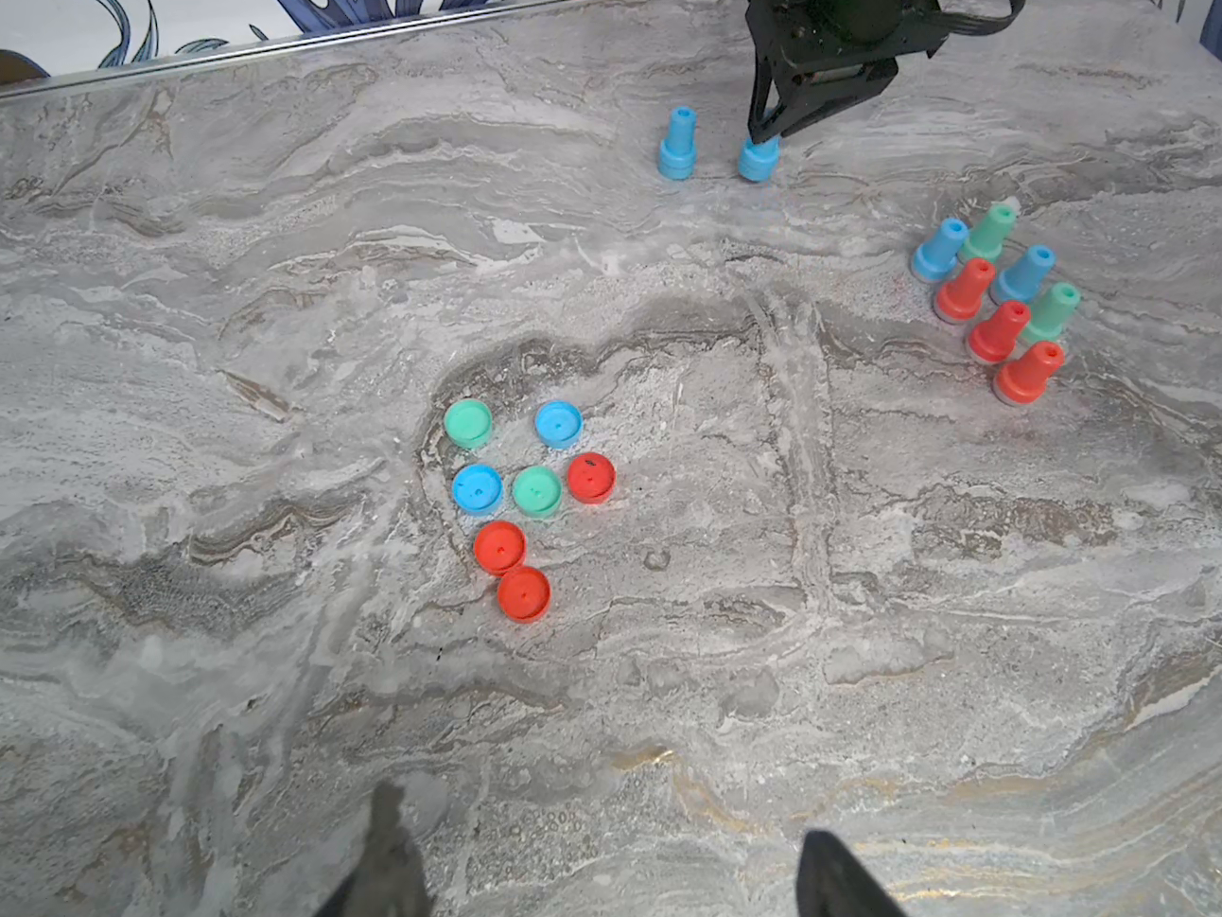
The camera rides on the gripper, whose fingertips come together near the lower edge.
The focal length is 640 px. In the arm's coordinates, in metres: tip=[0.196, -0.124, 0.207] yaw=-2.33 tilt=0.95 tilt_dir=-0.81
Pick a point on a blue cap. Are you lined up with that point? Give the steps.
Blue cap: pixel (476, 484)
Going straight down, the gripper lands at: (578, 863)
Offset right in the picture ~ -0.058 m
Offset up in the picture ~ 0.168 m
Picture right, in the arm's axes = (cos(yaw), sin(yaw)) = (cos(-2.33), sin(-2.33)) = (-0.688, -0.725)
Picture up, in the arm's axes = (-sin(yaw), cos(yaw)) = (0.725, -0.688)
Move = offset right * picture right + offset up * picture up = -0.058 * (-0.688, -0.725) + 0.168 * (0.725, -0.688) = (0.162, -0.074) m
New position = tip + move = (0.196, -0.124) + (0.162, -0.074) = (0.358, -0.198) m
Length of the move = sqrt(0.162**2 + (-0.074)**2) = 0.178 m
Lined up (within 0.02 m)? 0.178 >= 0.02, so no
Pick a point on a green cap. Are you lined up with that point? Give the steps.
Green cap: pixel (469, 417)
Going straight down, the gripper lands at: (578, 863)
Offset right in the picture ~ -0.065 m
Offset up in the picture ~ 0.210 m
Picture right, in the arm's axes = (cos(yaw), sin(yaw)) = (cos(-2.33), sin(-2.33)) = (-0.688, -0.725)
Picture up, in the arm's axes = (-sin(yaw), cos(yaw)) = (0.725, -0.688)
Move = offset right * picture right + offset up * picture up = -0.065 * (-0.688, -0.725) + 0.210 * (0.725, -0.688) = (0.197, -0.097) m
New position = tip + move = (0.196, -0.124) + (0.197, -0.097) = (0.393, -0.221) m
Length of the move = sqrt(0.197**2 + (-0.097)**2) = 0.220 m
Lined up (within 0.02 m)? 0.220 >= 0.02, so no
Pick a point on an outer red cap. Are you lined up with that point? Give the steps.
Outer red cap: pixel (526, 583)
Going straight down, the gripper lands at: (578, 863)
Offset right in the picture ~ -0.029 m
Offset up in the picture ~ 0.117 m
Picture right, in the arm's axes = (cos(yaw), sin(yaw)) = (cos(-2.33), sin(-2.33)) = (-0.688, -0.725)
Picture up, in the arm's axes = (-sin(yaw), cos(yaw)) = (0.725, -0.688)
Move = offset right * picture right + offset up * picture up = -0.029 * (-0.688, -0.725) + 0.117 * (0.725, -0.688) = (0.105, -0.059) m
New position = tip + move = (0.196, -0.124) + (0.105, -0.059) = (0.301, -0.183) m
Length of the move = sqrt(0.105**2 + (-0.059)**2) = 0.120 m
Lined up (within 0.02 m)? 0.120 >= 0.02, so no
